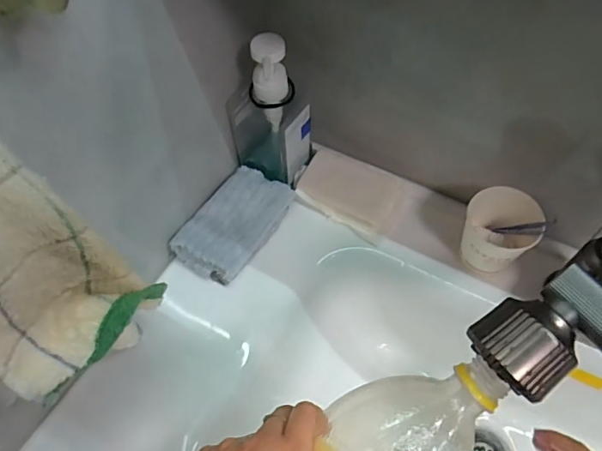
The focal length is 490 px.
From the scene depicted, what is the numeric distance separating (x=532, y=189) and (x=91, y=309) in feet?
1.556

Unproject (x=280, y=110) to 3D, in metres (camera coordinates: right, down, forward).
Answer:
(-0.022, -0.125, 0.531)

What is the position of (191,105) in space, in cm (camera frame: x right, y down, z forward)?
(-10.7, -11.8, 48.0)

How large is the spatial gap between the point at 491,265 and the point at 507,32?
0.257 meters

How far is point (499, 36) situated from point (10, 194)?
507 mm

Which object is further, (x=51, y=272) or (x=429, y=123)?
(x=429, y=123)

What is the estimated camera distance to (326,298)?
589 mm

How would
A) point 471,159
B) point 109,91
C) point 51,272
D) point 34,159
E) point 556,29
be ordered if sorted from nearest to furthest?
1. point 51,272
2. point 34,159
3. point 109,91
4. point 556,29
5. point 471,159

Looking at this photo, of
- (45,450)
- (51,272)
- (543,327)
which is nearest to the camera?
(543,327)

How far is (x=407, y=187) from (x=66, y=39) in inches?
15.45

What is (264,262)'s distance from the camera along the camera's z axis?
1.875ft

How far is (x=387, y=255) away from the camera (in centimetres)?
56.6

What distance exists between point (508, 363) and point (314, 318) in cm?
34.7

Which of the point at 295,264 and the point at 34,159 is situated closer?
the point at 34,159

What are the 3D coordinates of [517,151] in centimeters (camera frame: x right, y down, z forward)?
(24.9, -8.5, 56.2)

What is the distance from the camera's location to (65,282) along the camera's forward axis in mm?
316

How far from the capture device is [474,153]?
596 millimetres

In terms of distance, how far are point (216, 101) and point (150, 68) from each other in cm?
11.4

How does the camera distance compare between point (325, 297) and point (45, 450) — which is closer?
point (45, 450)

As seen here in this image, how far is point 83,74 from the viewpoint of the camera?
0.345 meters

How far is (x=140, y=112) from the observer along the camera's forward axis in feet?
1.363

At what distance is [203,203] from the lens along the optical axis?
56.5 cm

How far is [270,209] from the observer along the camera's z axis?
55.8 centimetres
